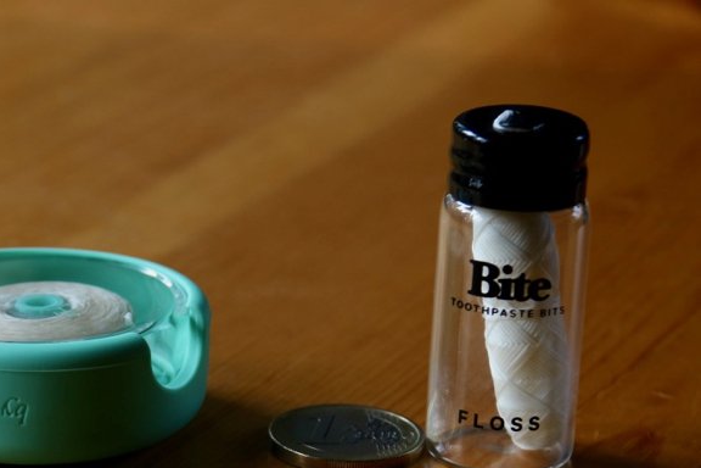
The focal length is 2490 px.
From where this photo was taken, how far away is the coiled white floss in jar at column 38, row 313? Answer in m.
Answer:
approx. 0.383 m
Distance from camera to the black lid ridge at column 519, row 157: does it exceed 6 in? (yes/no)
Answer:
yes
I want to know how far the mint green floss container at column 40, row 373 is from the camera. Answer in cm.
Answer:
approx. 36.5 cm
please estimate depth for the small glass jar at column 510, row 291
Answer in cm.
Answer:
approx. 36.4 cm
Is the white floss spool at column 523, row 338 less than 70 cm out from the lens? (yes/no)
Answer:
yes
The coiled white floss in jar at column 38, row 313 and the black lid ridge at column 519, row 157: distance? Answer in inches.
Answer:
approx. 3.1 in
